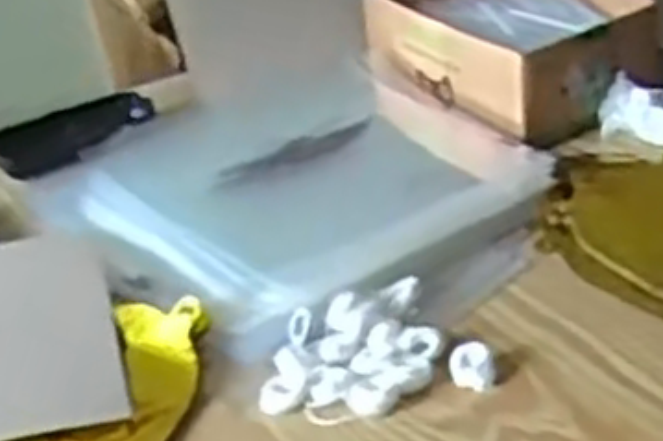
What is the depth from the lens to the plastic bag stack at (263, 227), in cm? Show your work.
Edge pixels: (98, 257), (551, 160)
Actual size parallel to the image plane ≈ 27.8 cm
Size in the image = √((551 - 98)² + (257 - 160)²) = 463 px
Focal length ≈ 1260 px
Depth = focal length × actual size / size in the image = 1260 × 27.8 / 463 = 75.7 cm
